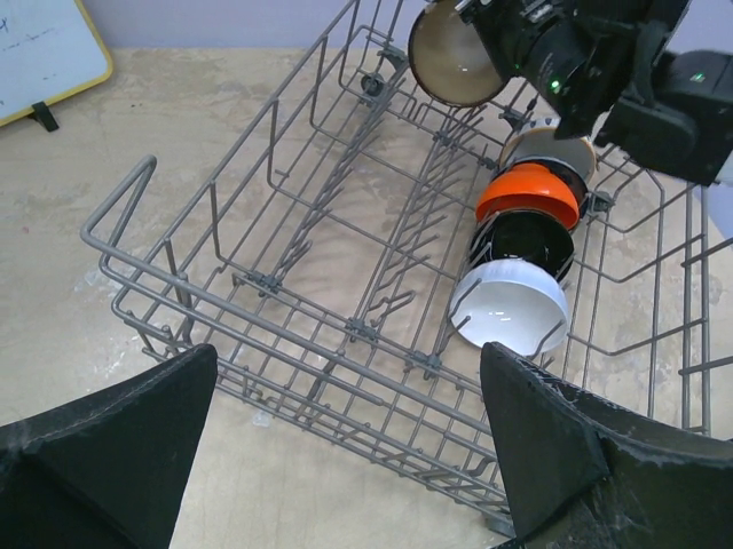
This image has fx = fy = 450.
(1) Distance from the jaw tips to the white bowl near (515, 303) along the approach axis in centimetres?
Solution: 20.4 centimetres
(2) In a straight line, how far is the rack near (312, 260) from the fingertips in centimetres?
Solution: 37.8 centimetres
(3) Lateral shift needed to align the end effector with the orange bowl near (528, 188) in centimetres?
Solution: right 17.4 centimetres
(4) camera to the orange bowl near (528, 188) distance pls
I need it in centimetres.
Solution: 46.7 centimetres
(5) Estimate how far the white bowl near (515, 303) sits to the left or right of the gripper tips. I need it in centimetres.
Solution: right 15.6 centimetres
